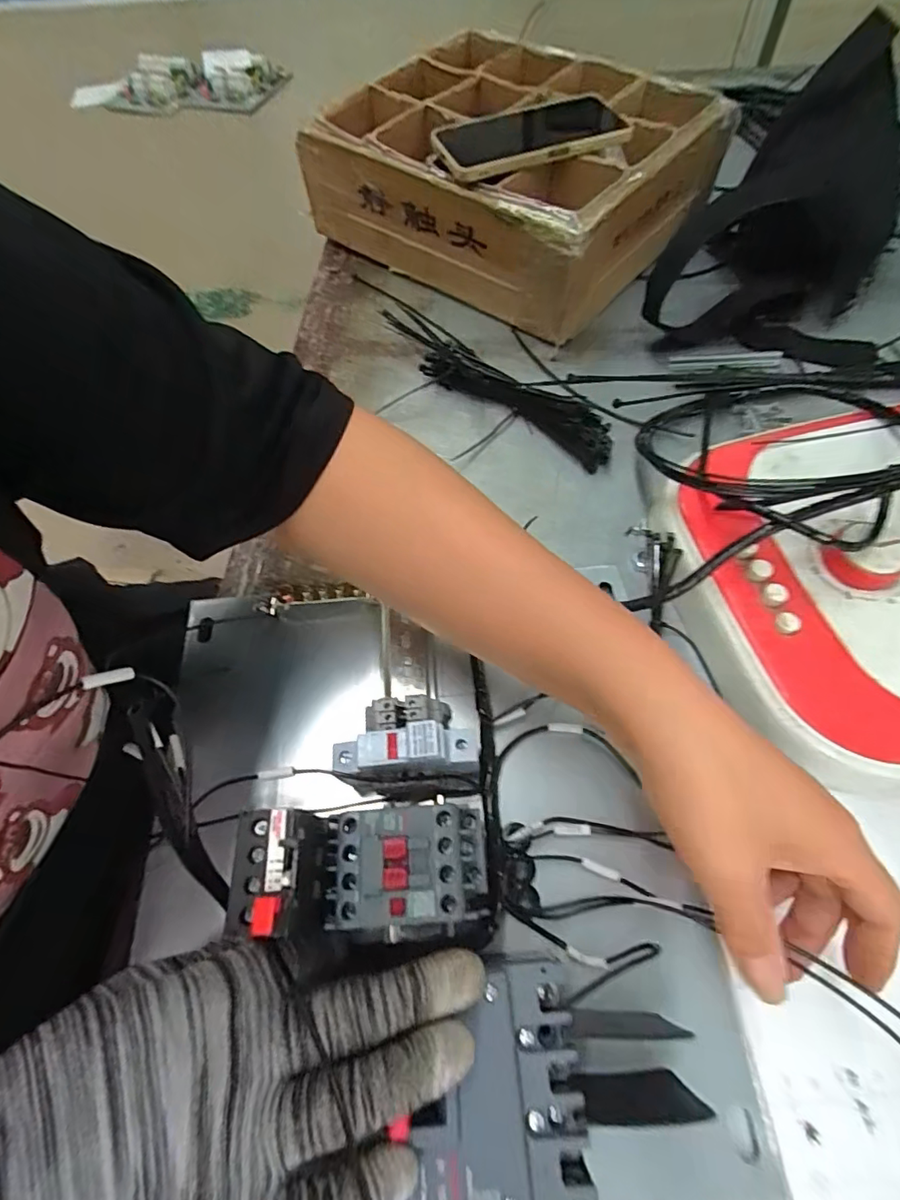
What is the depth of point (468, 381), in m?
0.474
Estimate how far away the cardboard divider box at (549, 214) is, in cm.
56.4
